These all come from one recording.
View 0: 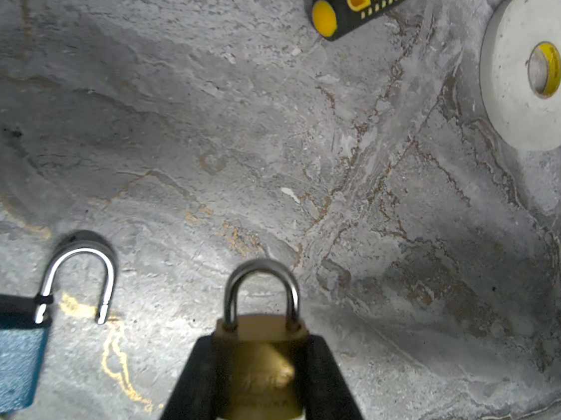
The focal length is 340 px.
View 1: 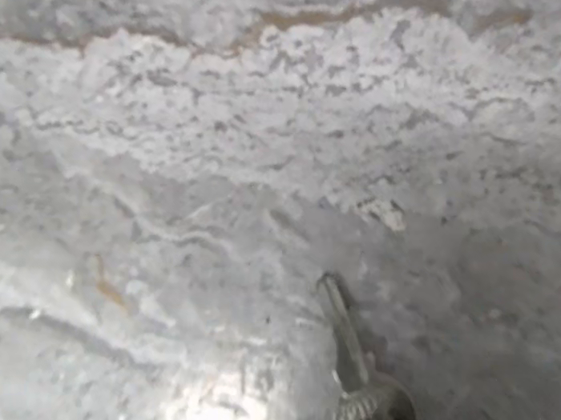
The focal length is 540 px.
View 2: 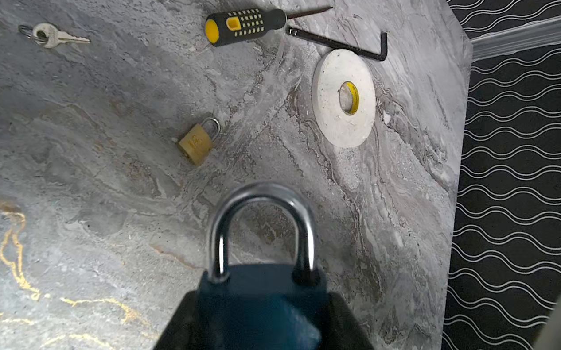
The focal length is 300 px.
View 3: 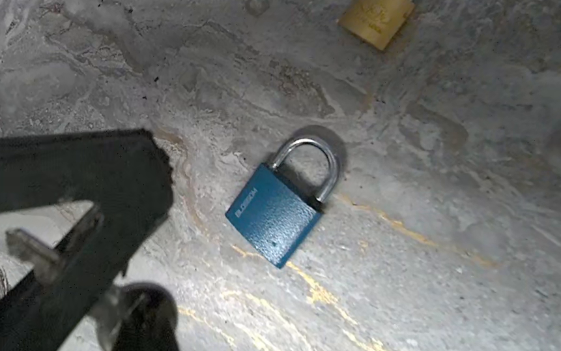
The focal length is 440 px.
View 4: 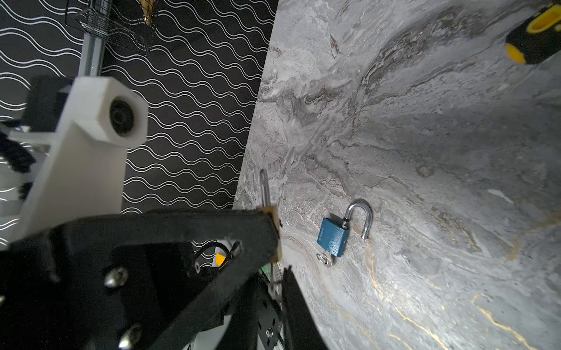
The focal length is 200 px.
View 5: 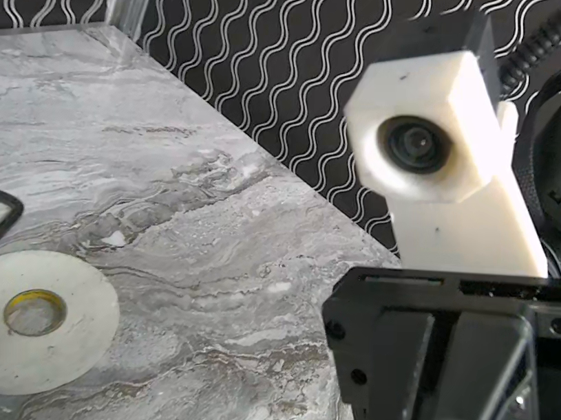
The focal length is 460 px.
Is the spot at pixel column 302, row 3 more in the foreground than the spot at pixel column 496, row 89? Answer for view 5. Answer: No
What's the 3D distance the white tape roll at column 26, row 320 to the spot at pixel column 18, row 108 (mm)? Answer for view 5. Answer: About 261 mm.
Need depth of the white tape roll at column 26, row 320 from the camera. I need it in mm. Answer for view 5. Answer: It's roughly 430 mm from the lens.
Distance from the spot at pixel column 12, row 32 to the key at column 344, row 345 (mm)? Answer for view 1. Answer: 85 mm
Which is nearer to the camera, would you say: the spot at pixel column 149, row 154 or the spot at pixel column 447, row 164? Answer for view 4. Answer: Going with the spot at pixel column 447, row 164.
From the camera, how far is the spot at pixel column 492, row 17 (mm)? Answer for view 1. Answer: I'd estimate 88 mm.
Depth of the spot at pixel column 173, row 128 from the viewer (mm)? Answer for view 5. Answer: It's roughly 682 mm from the lens.
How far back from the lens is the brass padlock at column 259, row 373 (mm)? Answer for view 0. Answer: The brass padlock at column 259, row 373 sits about 86 mm away.
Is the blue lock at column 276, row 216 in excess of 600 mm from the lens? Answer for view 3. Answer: No
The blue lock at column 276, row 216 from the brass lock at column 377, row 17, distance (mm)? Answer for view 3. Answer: It's about 102 mm.
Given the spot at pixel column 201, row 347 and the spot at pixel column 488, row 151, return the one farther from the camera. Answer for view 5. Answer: The spot at pixel column 201, row 347, it's more distant.
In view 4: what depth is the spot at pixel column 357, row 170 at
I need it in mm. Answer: Close to 250 mm.
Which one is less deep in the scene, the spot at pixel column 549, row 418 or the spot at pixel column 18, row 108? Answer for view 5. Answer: That would be the spot at pixel column 549, row 418.
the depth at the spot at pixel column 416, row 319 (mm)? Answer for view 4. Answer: 174 mm.
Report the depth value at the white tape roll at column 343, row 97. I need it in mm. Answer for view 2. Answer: Around 383 mm.
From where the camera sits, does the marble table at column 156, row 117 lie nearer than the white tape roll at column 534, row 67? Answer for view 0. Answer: Yes
